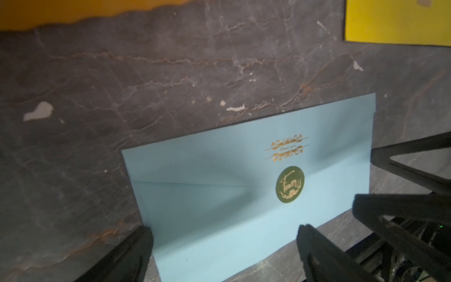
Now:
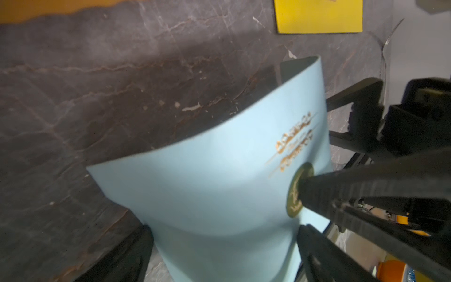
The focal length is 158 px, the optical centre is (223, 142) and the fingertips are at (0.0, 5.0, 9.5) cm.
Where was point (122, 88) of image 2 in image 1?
[177, 80]
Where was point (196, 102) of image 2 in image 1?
[241, 103]
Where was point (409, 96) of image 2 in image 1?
out of view
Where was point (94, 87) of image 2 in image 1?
[154, 76]
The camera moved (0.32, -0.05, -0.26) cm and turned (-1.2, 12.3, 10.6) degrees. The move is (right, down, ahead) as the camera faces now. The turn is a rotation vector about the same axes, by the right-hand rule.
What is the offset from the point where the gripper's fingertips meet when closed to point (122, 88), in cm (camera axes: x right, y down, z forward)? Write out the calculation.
Same point in image 1: (177, 80)
Lens distortion: small
Corrected for the turn = (177, 80) rotated by (1.2, -12.3, -10.6) degrees = (124, 84)
Disparity in y = 84 − 88 = -4 px, too small to triangulate
Estimated depth ≈ 8.2 cm
Right of the camera ≈ -5.3 cm
Down from the camera ≈ -2.6 cm
Offset = (right, down, depth) − fingertips = (-5.3, -2.6, 8.2) − (0.0, 5.0, 9.5) = (-5.3, -7.6, -1.3) cm
Between the fingers? no
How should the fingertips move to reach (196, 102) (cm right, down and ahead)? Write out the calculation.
Same point in image 1: (241, 103)
Lens distortion: small
Corrected for the turn = (241, 103) rotated by (1.2, -12.3, -10.6) degrees = (199, 100)
Disparity in x = 199 − 196 = 3 px, too small to triangulate
Estimated depth ≈ 10.7 cm
Right of the camera ≈ -1.8 cm
Down from the camera ≈ -2.5 cm
Offset = (right, down, depth) − fingertips = (-1.8, -2.5, 10.7) − (0.0, 5.0, 9.5) = (-1.8, -7.5, 1.2) cm
Between the fingers? no
